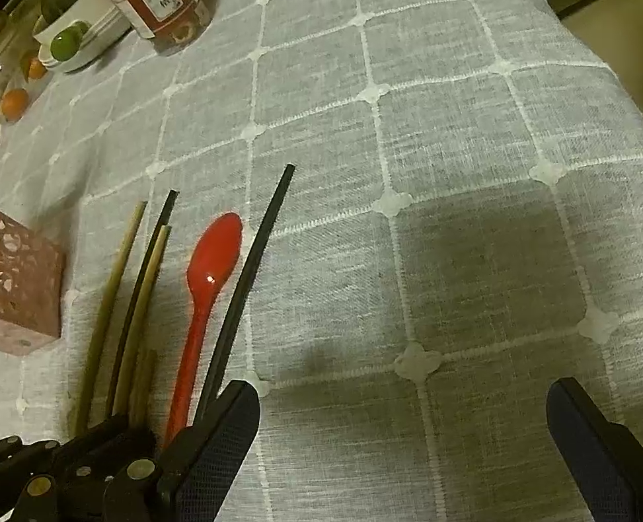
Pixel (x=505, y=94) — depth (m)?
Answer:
Approximately 0.174 meters.
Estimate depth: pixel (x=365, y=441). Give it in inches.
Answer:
Approximately 5.7 inches.
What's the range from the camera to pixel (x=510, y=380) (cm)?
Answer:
Approximately 13.1 centimeters.
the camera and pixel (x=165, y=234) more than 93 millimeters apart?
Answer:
Yes.
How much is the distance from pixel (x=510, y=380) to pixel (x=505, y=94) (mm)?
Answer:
Approximately 136 millimeters.
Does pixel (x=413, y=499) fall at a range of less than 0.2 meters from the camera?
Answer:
Yes.
